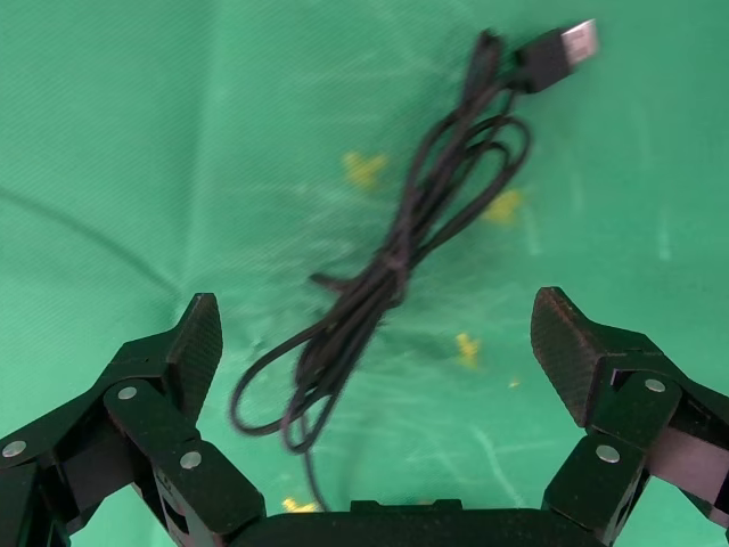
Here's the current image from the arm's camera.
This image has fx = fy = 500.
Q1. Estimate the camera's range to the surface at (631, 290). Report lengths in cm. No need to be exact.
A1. ~21 cm

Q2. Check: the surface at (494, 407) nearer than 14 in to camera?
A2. Yes

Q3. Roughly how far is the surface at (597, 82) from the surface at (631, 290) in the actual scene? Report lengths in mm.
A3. ~86 mm

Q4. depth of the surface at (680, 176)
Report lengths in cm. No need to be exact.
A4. ~20 cm

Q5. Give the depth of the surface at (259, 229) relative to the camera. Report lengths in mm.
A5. ~184 mm

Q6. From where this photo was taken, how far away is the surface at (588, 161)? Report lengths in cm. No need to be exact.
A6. ~20 cm

